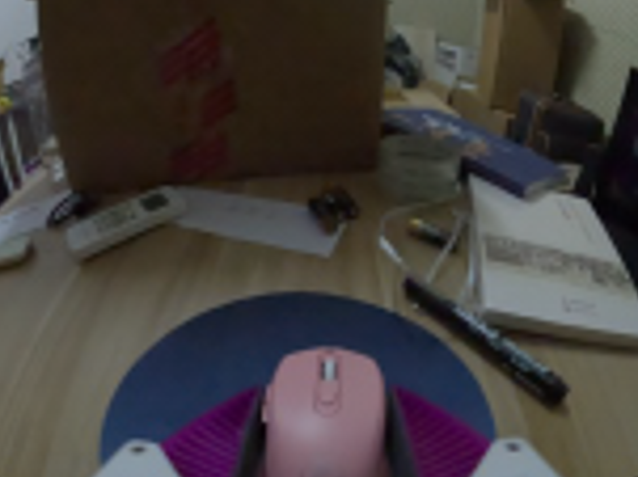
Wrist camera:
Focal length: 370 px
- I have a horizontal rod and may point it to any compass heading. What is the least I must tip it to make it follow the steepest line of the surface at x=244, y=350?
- About 1 degree
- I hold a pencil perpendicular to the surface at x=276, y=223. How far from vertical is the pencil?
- About 1 degree
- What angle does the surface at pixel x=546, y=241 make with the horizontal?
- About 1 degree
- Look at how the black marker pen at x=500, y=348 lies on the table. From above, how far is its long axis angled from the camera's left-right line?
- About 53 degrees
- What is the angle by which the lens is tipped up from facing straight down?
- About 55 degrees
